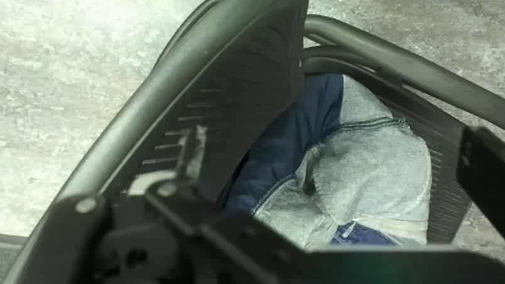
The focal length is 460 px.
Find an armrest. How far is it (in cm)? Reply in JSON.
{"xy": [421, 74], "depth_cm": 54.9}
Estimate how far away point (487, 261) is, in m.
0.092
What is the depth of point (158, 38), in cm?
123.1
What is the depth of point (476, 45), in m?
1.268
